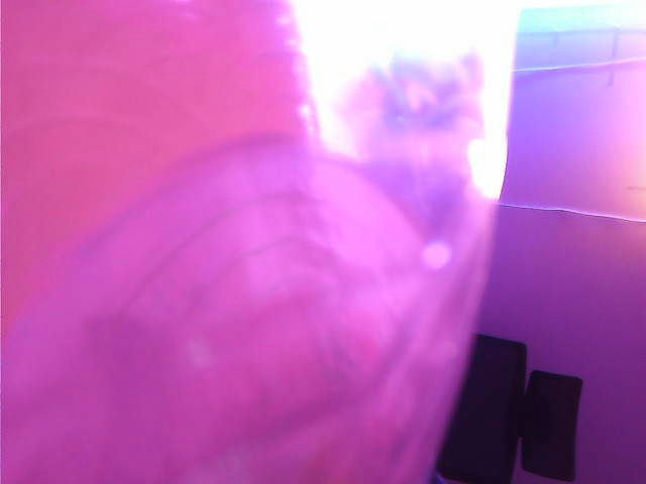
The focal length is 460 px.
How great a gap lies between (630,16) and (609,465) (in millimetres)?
1381

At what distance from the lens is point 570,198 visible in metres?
1.51

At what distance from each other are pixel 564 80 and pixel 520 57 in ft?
0.50

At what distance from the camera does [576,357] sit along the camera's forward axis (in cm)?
151.3

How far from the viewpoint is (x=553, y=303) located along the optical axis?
1551mm

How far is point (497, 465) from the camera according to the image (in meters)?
1.42

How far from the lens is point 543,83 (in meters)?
1.47

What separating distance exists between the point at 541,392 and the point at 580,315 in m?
0.30

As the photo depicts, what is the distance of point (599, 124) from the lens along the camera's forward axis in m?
1.44

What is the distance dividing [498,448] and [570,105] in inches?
43.20

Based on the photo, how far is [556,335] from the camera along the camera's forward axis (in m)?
1.54

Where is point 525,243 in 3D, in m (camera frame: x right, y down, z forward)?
(0.670, 0.010, 1.571)

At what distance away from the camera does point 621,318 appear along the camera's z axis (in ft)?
4.82

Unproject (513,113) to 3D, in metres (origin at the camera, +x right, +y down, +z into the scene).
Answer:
(0.607, -0.419, 1.518)

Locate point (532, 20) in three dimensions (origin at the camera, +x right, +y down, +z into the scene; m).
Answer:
(0.636, -0.688, 1.441)

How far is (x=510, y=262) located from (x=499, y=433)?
21.89 inches

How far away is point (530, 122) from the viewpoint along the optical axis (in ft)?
4.95

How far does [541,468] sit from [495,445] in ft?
0.46
